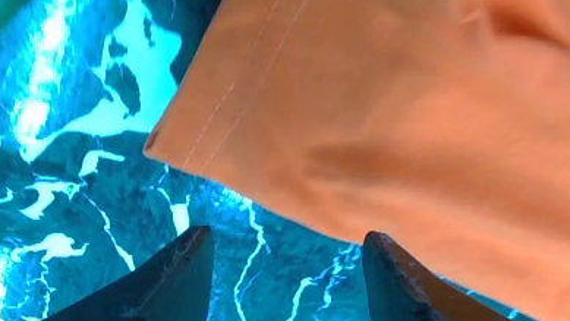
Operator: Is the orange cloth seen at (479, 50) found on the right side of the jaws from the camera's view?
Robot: Yes
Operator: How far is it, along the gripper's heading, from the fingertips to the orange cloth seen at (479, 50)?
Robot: Around 3.7 cm
